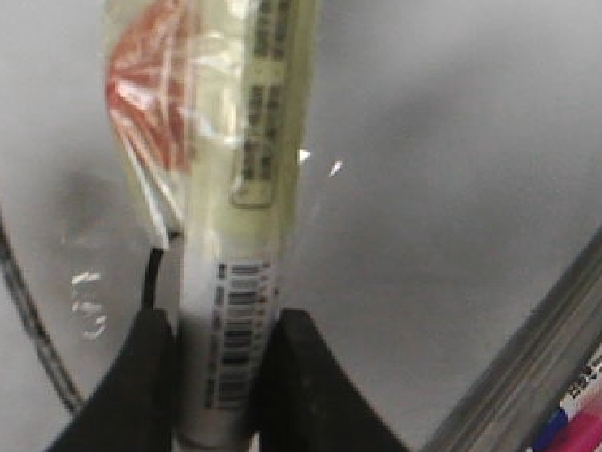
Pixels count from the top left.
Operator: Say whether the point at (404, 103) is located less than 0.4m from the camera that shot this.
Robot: yep
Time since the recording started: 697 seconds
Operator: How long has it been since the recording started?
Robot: It has been 697 seconds since the recording started.
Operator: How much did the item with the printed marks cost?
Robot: Can't tell from the photo
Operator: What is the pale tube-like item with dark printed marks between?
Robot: The dark gripper fingers
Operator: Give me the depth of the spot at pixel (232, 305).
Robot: I'd say 0.108m.
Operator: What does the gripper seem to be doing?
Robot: Holding or picking up a wrapped item
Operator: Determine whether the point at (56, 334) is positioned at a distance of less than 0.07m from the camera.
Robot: nope
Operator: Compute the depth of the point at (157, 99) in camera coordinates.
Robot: The point at (157, 99) sits about 0.105m away.
